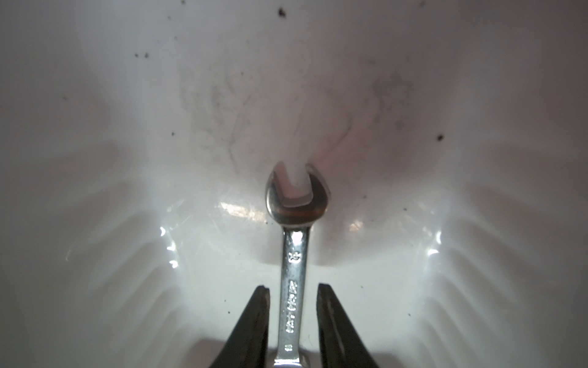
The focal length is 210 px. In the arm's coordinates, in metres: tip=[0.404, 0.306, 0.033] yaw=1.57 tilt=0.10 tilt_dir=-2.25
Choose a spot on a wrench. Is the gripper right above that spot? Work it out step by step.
Wrench: pixel (294, 270)
Going straight down, the gripper lands at: (294, 270)
Gap right in the image ≈ 0.000 m
Gap up in the image ≈ -0.001 m
Image right, in the arm's axes = (cos(yaw), sin(yaw)) = (cos(1.57), sin(1.57)) = (0.001, 1.000)
Image up, in the arm's axes = (-sin(yaw), cos(yaw)) = (-1.000, 0.001)
Move = gap right × image right + gap up × image up = 0.000 × (0.001, 1.000) + (-0.001) × (-1.000, 0.001) = (0.001, 0.000) m
Target = tip + move = (0.404, 0.306) + (0.001, 0.000) = (0.405, 0.306) m
Distance to move = √(0.001² + 0.000²) = 0.001 m
Lined up (within 0.02 m)? 0.001 < 0.02, so yes
